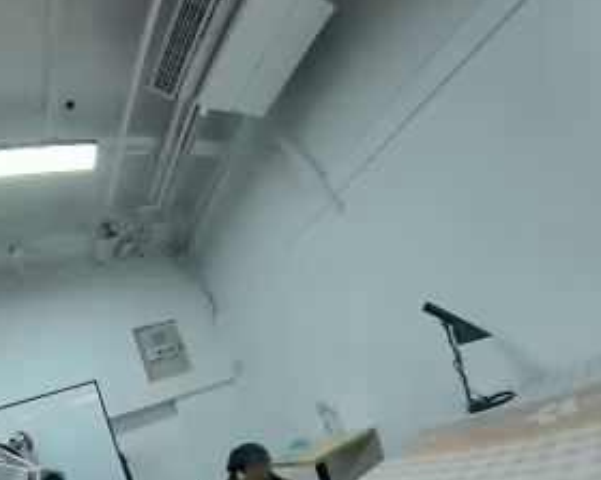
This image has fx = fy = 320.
* **pixel x=308, y=283 camera distance:** 2.54 meters
* **estimated depth of pixel x=290, y=133:** 2.64 meters
* **distance between pixel x=372, y=367 and pixel x=308, y=283:** 0.78 meters
